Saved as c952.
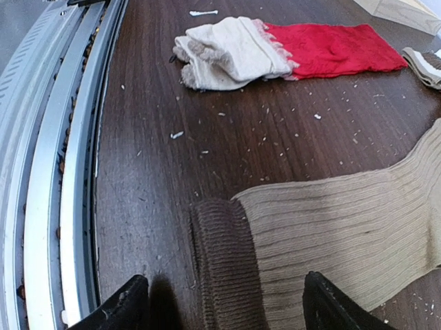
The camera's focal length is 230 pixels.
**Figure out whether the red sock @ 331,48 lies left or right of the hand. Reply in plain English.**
The red sock @ 331,48? right.

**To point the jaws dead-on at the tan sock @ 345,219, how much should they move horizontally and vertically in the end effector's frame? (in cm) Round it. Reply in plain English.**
The move is 7 centimetres to the right and 1 centimetre up.

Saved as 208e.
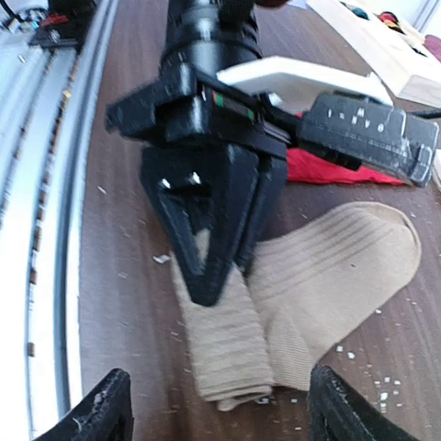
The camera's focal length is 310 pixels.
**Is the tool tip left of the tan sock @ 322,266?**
Yes

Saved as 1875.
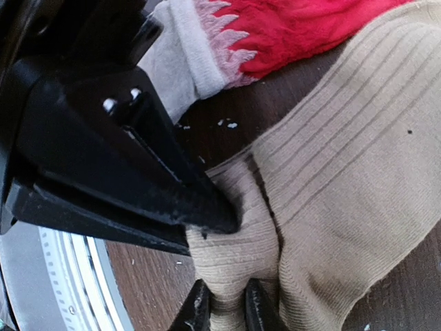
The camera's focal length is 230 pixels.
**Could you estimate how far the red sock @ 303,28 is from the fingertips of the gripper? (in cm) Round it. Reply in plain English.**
The gap is 12 centimetres.

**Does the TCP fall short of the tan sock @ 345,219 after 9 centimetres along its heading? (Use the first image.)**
No

